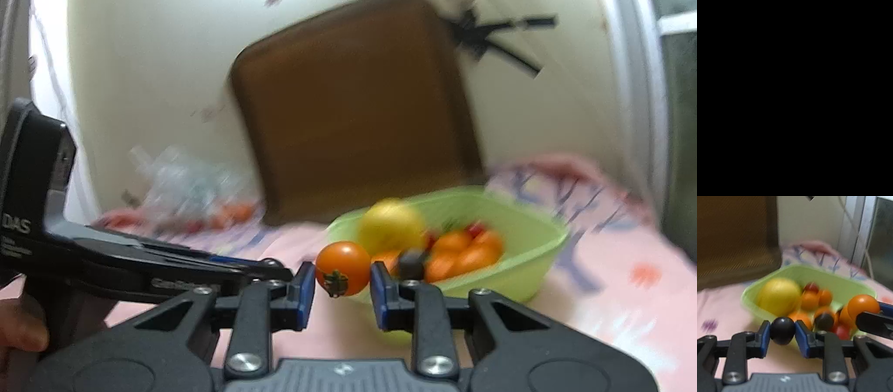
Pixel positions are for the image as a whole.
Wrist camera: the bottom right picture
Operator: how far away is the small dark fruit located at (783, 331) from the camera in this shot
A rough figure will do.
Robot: Roughly 0.14 metres
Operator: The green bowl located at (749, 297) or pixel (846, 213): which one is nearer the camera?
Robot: The green bowl located at (749, 297)
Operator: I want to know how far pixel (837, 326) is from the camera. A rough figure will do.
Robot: Roughly 0.23 metres
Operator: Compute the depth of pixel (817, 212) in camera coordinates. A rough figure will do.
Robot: Roughly 0.48 metres
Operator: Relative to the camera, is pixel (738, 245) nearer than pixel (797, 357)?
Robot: No
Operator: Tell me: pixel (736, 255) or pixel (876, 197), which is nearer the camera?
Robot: Pixel (736, 255)
